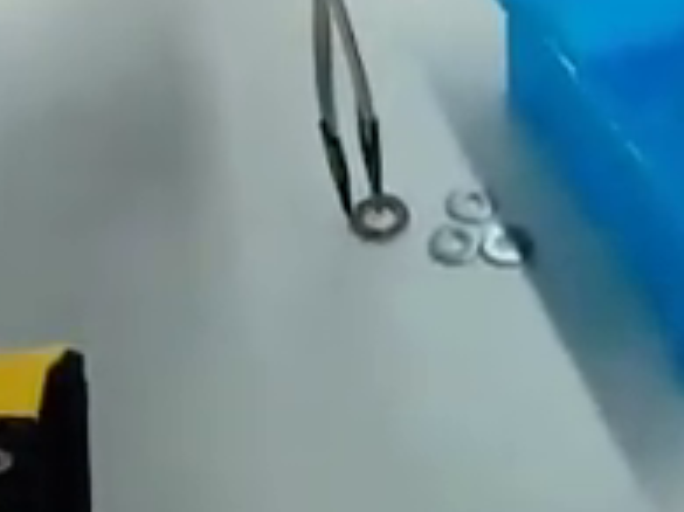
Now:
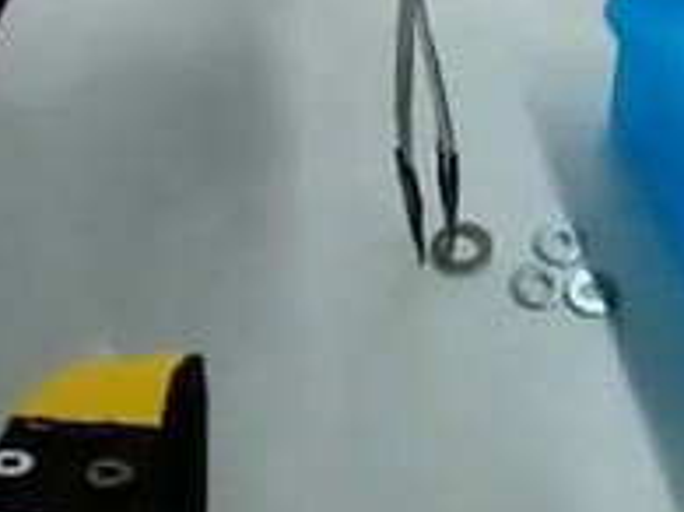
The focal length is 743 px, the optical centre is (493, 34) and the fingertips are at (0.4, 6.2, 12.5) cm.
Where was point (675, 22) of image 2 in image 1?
out of view
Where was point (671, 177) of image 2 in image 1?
[569, 131]
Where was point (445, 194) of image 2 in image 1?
[369, 161]
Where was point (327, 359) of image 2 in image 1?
[265, 338]
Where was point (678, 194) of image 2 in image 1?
[577, 146]
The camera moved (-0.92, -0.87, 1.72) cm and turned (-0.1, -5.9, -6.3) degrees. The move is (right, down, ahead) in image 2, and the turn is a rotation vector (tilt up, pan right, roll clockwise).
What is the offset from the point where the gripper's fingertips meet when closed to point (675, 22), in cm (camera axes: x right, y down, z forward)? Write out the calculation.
Match in image 1: out of view, so can't triangulate
Depth ≈ 25.7 cm
Right of the camera = (x − centre x) × depth / focal length = (675 − 493) × 25.7 / 743 = 6.3 cm
Down from the camera = (y − centre y) × depth / focal length = (22 − 34) × 25.7 / 743 = -0.4 cm
Offset = (right, down, depth) − fingertips = (6.3, -0.4, 25.7) − (0.4, 6.2, 12.5) = (5.9, -6.6, 13.2) cm
Between the fingers? no
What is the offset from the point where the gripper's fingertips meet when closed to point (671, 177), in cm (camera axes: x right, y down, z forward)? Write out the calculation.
Match in image 1: (569, 131)
Lens distortion: too large to triangulate
Depth ≈ 21.6 cm
Right of the camera ≈ 5.3 cm
Down from the camera ≈ 4.3 cm
Offset = (right, down, depth) − fingertips = (5.3, 4.3, 21.6) − (0.4, 6.2, 12.5) = (4.9, -1.9, 9.1) cm
Between the fingers? no
